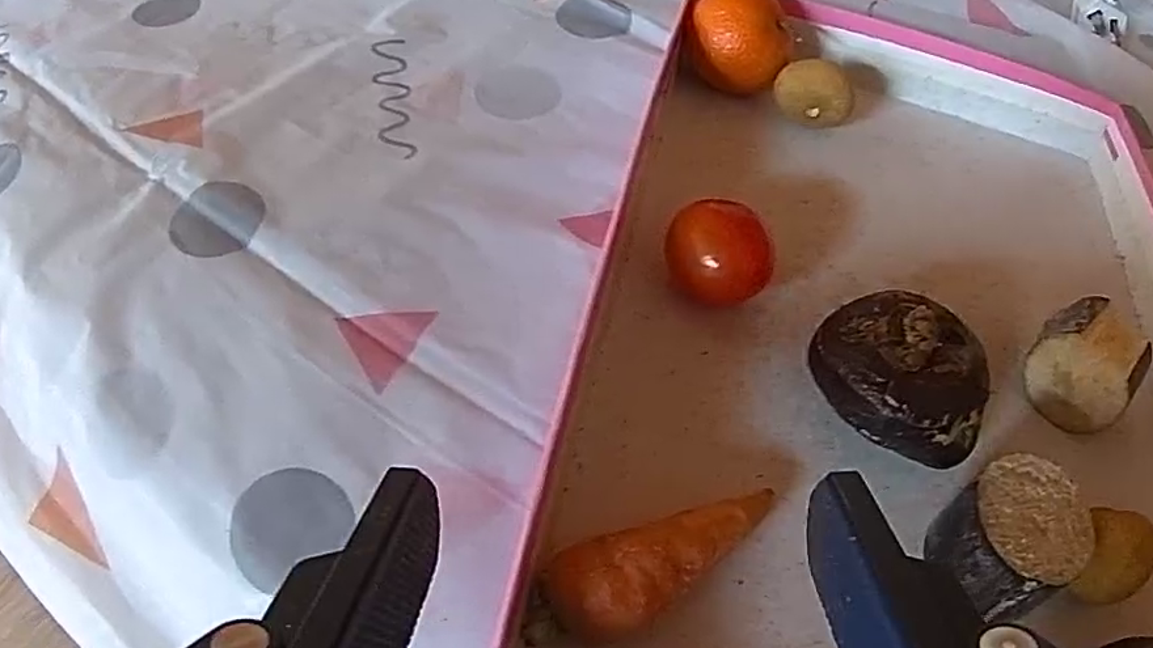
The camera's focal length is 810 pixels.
greater camera distance (the tomato, the carrot) = tomato
the tomato measured width (metres) = 0.028
